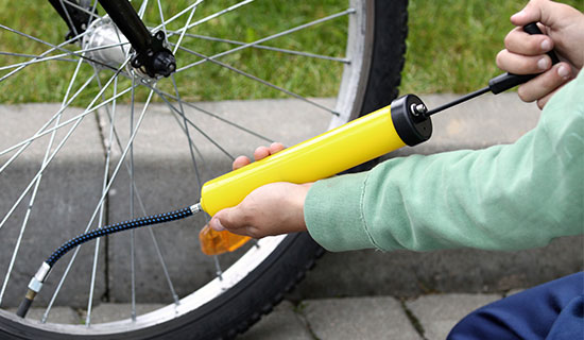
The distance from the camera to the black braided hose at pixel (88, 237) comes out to 950 mm.
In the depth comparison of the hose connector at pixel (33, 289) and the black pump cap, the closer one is the black pump cap.
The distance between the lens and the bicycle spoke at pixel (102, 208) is 1086 mm.
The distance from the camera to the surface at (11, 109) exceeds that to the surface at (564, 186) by 448 mm.
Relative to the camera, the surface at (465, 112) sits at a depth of 1224 mm.
